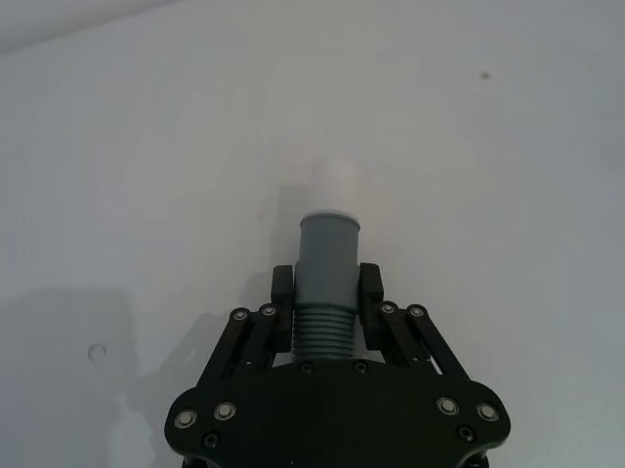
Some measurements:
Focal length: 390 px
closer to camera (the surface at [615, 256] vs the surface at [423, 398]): surface at [423, 398]
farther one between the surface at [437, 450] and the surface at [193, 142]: surface at [193, 142]
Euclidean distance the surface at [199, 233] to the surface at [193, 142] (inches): 2.2
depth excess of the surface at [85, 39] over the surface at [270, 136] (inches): 1.6
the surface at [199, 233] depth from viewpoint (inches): 8.1
